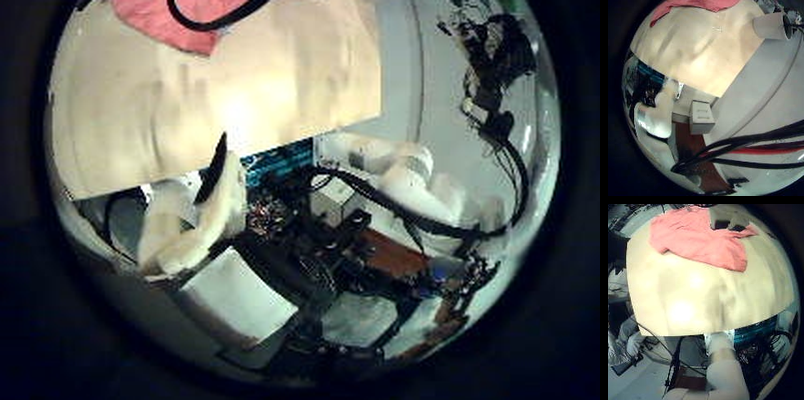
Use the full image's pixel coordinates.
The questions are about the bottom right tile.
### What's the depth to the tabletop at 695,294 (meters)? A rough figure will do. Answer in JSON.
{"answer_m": 0.24}

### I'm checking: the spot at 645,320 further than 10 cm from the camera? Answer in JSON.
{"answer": true}

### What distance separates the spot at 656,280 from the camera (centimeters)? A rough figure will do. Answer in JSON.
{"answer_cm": 23}

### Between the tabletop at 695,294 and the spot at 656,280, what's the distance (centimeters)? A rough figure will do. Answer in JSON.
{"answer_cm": 18}

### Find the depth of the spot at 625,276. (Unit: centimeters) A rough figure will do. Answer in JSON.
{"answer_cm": 88}

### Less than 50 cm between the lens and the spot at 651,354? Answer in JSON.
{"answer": false}

